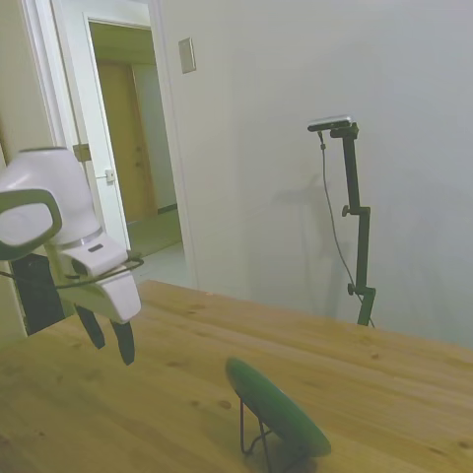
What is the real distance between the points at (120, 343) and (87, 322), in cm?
9.5
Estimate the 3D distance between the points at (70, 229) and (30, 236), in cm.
6.7
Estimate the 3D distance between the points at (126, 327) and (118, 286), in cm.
9.7
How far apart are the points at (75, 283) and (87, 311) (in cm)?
7.0
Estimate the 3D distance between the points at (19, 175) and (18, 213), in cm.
5.9
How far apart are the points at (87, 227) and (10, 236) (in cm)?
11.3
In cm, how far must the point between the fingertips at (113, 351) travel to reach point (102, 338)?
4.2
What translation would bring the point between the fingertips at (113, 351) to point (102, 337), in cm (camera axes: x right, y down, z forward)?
-2.6, -1.6, 2.8
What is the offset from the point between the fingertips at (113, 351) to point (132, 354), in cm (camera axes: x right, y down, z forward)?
3.8, -0.4, -3.1
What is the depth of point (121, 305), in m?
0.551
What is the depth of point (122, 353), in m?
0.622
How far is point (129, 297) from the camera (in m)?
0.560
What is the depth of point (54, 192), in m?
0.523
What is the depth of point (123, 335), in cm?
61.2
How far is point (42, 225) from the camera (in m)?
0.498
